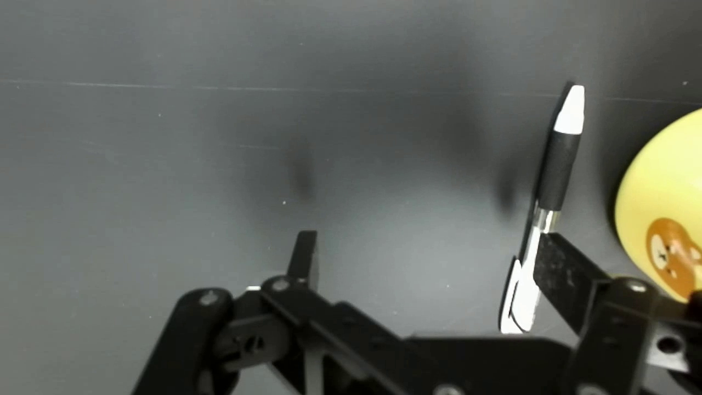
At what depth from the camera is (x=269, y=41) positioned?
0.564 ft

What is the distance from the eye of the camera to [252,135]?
18.6 cm

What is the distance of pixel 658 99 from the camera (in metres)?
0.171

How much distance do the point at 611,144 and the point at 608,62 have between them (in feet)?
0.116

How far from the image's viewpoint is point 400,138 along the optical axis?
0.182 m

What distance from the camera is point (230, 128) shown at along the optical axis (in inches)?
7.29

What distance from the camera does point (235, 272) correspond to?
0.210 meters

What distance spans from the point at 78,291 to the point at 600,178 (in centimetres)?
27.2

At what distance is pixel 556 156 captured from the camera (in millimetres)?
175

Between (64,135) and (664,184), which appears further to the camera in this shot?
(64,135)

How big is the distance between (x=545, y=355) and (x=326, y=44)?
14.0 cm

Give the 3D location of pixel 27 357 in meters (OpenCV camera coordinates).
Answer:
(-0.192, 0.093, 0.237)

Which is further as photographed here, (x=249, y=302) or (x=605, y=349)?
(x=249, y=302)

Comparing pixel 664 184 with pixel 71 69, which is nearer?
pixel 664 184

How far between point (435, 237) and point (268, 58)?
11.3 cm

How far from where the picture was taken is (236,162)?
0.625 ft

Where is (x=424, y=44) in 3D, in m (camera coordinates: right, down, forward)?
(0.030, -0.065, 0.169)

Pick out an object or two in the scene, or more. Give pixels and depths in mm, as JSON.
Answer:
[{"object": "mug", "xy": [669, 192], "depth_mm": 150}, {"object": "pen", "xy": [559, 170], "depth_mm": 176}]
